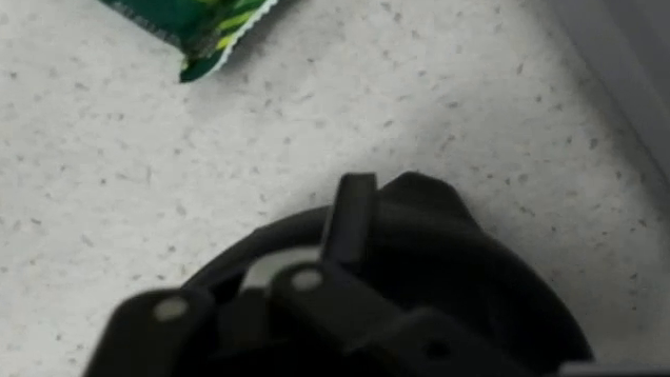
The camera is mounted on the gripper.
1. How far back from the lens is the spot at [636, 129]?
200 mm
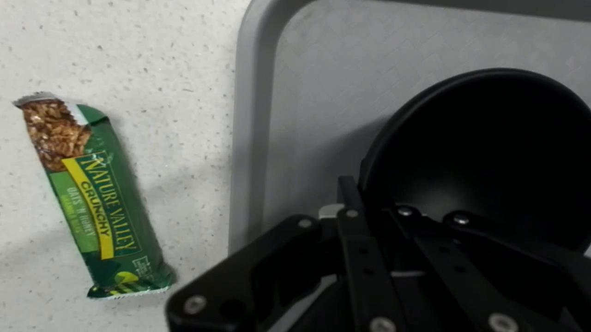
2. How far back from the lens is the Nature Valley bar @ [93, 198]?
197 mm
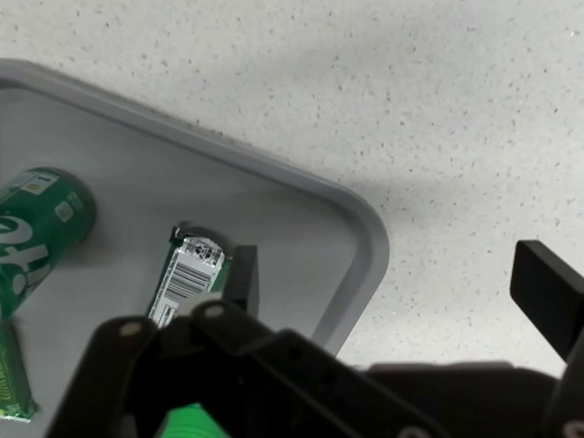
3. How far back from the lens is the barcode label @ [185, 275]?
330 mm
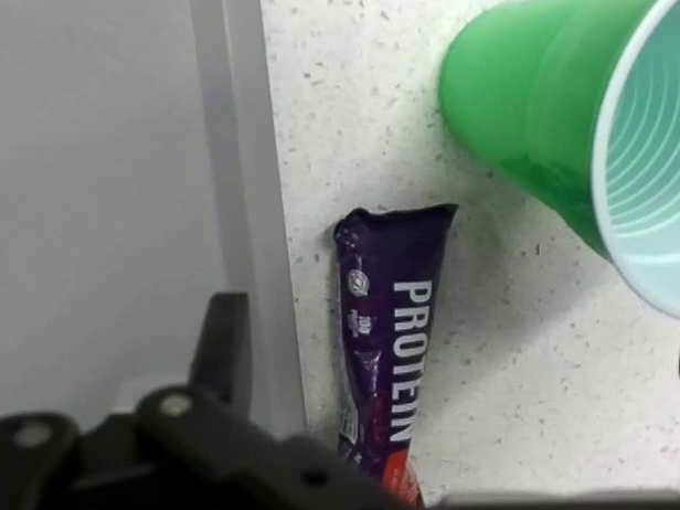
4. How far back from the lens is the spot at [449, 80]?
276 mm
